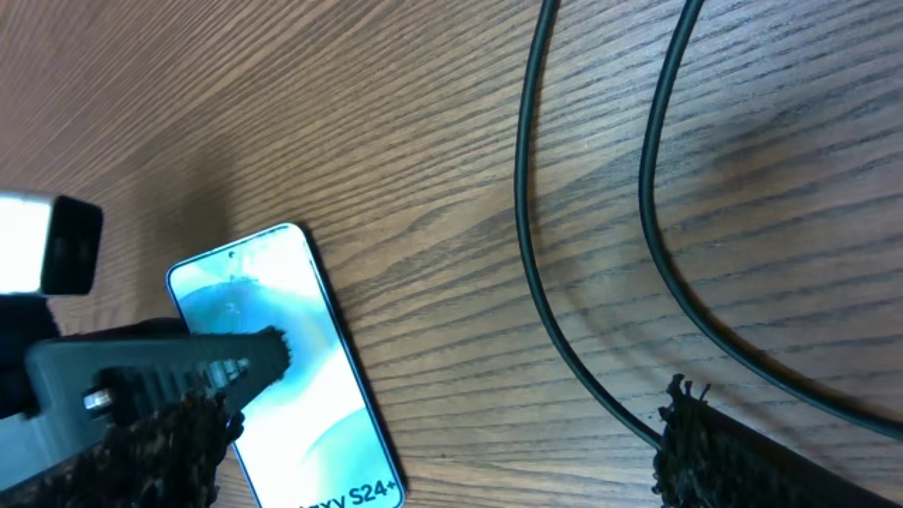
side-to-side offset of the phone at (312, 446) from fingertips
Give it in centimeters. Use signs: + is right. -7.6
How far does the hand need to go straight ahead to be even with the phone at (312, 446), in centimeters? 11.4
